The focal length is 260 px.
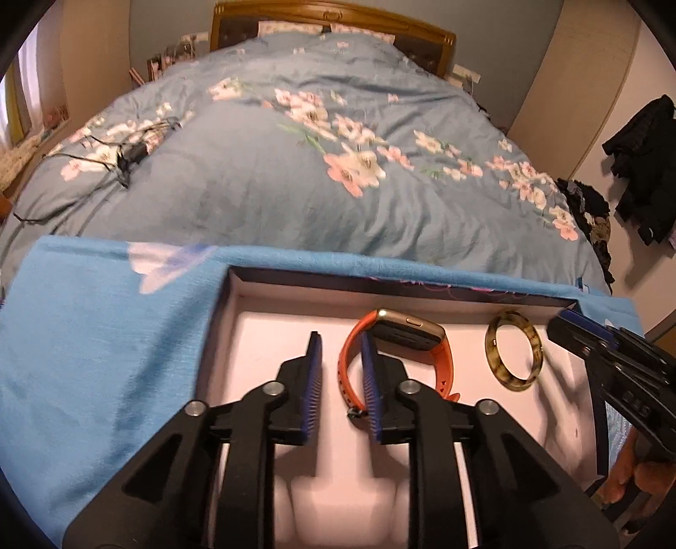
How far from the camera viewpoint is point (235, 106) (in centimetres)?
36.0

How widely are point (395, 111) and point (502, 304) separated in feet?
2.465

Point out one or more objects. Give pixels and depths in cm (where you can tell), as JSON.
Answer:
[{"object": "gold case", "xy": [406, 334], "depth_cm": 13.9}, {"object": "shallow dark-rimmed tray", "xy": [380, 283], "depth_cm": 14.4}, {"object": "bright blue cloth", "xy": [106, 338]}, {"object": "floral blue duvet", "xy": [296, 190], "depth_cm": 31.3}, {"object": "tortoiseshell bangle", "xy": [490, 346]}]

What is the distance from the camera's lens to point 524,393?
0.474 feet

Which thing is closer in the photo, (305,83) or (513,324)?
(513,324)

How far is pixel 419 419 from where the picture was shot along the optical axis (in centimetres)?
6.3

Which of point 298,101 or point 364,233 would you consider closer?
point 364,233

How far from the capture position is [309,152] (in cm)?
34.9

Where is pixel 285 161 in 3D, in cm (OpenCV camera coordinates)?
(-7.4, -14.7, 32.1)

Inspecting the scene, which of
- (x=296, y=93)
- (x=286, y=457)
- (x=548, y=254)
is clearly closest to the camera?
(x=286, y=457)

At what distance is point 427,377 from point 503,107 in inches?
102.03

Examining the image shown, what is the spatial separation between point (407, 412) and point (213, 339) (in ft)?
0.322

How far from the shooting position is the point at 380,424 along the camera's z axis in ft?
0.217

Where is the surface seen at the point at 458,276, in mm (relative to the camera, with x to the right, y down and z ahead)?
(86, 3, 177)

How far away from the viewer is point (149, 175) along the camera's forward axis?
0.260 meters

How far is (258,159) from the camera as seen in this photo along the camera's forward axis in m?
0.310

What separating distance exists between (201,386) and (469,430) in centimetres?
11.3

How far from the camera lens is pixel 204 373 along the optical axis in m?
0.105
